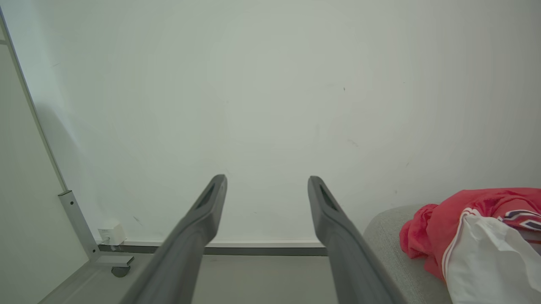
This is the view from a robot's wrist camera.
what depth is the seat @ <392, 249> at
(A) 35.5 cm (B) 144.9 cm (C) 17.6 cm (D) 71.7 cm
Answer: A
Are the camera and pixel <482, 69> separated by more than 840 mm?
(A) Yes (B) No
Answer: B
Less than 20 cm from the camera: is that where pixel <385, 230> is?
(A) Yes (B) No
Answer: B
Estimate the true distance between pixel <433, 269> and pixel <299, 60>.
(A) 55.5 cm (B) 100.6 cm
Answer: A
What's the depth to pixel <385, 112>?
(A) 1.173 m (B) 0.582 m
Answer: B
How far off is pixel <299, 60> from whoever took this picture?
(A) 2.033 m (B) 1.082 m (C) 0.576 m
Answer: C
